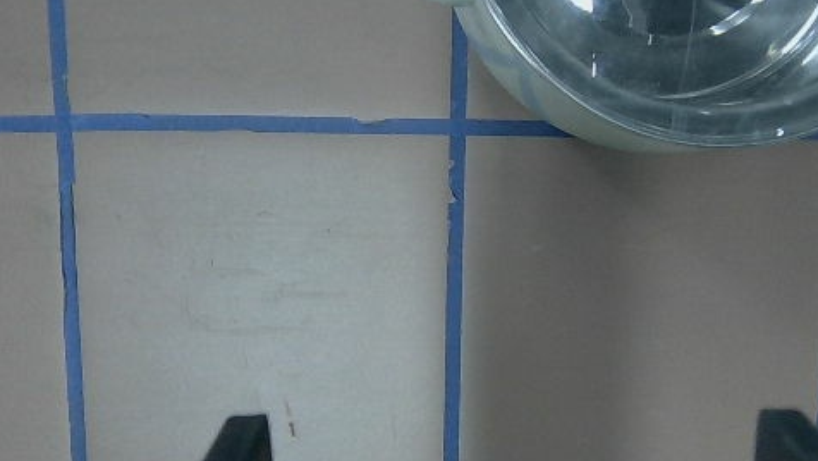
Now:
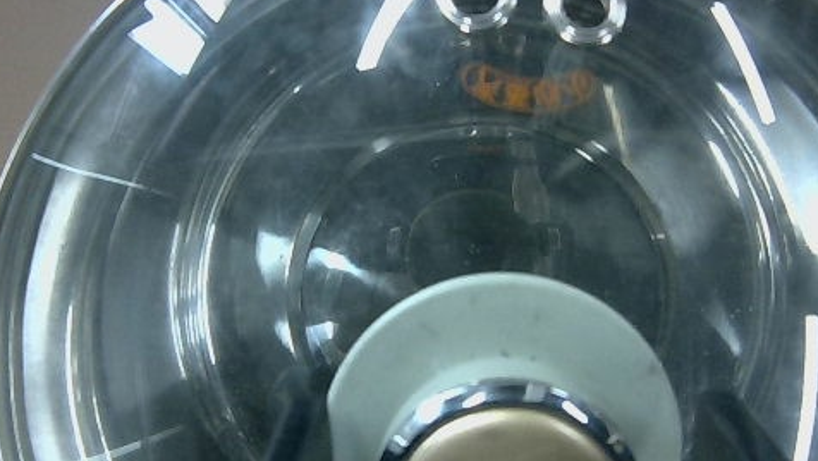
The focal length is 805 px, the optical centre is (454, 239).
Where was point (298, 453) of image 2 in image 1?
on the gripper
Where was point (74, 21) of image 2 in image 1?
out of view
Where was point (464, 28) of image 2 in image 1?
out of view
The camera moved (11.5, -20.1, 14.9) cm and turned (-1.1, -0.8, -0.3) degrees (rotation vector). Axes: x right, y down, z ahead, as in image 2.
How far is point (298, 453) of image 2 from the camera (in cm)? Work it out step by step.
In image 1: it moves with the camera, so can't triangulate
Depth ≈ 12.7 cm
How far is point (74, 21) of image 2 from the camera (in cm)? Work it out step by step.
In image 1: out of view, so can't triangulate
Depth ≈ 30.5 cm
